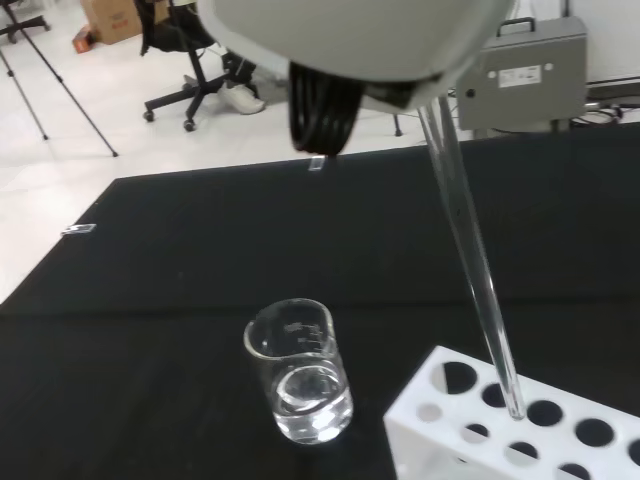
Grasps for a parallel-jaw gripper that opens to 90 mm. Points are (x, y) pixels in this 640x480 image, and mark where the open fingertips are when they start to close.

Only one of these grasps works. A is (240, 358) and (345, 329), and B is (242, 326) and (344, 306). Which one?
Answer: A

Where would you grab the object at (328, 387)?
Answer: [[240, 373], [350, 338]]

